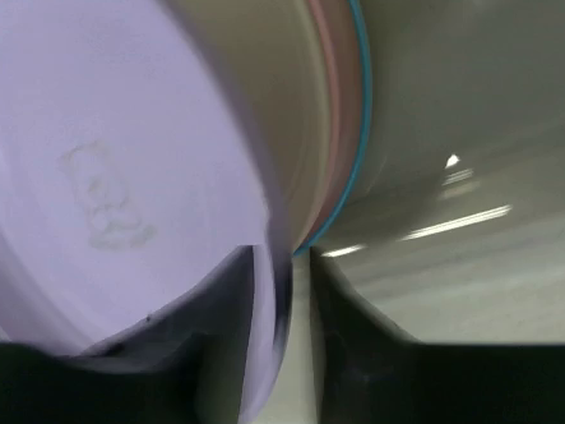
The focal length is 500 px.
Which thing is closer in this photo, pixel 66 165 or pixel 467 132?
pixel 66 165

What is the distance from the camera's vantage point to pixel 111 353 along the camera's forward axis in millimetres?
73

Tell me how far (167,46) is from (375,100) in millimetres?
98

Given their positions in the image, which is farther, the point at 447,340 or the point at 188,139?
the point at 447,340

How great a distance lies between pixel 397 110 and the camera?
20.6 centimetres

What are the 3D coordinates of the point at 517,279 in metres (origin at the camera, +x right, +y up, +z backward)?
(0.100, -0.028, -0.209)

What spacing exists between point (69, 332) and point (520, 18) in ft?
0.692

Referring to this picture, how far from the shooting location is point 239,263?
0.410ft

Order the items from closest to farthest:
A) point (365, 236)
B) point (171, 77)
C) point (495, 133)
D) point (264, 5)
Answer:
point (171, 77) < point (264, 5) < point (495, 133) < point (365, 236)

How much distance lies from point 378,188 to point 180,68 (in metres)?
0.113

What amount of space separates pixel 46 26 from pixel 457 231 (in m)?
0.173

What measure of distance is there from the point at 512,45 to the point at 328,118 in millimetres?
72

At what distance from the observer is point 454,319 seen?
9.17 inches

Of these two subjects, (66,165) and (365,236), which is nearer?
(66,165)

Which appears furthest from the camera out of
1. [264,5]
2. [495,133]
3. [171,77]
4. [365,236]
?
[365,236]

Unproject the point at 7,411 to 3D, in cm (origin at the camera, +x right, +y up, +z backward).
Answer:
(-1.7, -1.3, -3.2)

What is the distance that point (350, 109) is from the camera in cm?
17.3

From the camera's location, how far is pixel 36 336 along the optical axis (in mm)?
209

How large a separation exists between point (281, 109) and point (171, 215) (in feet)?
0.172

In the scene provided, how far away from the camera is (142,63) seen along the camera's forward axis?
14.8cm

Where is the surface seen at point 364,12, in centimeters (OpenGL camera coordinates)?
(3.3, 8.0, -19.7)

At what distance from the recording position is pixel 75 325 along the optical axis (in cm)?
20.7

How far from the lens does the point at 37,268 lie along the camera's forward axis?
8.02 inches
